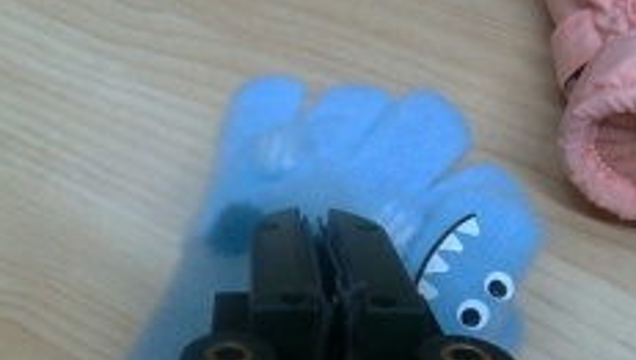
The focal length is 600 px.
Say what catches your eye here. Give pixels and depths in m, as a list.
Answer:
- blue fleece gloves (359, 155): 0.116 m

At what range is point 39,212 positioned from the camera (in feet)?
0.556

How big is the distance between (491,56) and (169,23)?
0.114 meters

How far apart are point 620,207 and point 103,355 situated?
14.5 centimetres

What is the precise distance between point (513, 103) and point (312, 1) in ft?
0.265

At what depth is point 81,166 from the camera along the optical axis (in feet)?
0.591

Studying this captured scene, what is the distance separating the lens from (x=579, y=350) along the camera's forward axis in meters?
0.162

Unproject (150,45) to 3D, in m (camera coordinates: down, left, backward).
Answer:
(-0.047, 0.060, -0.211)

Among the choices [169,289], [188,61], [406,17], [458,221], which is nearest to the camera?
[458,221]

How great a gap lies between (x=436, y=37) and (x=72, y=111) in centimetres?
12.9

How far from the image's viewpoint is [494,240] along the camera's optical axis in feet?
0.342

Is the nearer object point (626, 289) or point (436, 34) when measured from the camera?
point (626, 289)

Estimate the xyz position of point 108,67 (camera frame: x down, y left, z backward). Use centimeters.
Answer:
(-3.9, 7.2, -20.4)

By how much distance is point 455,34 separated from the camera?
0.225 meters

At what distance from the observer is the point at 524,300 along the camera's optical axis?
16.9 cm

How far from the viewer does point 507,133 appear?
0.202 m

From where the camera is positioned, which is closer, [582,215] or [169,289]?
[169,289]

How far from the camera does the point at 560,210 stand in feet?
0.612
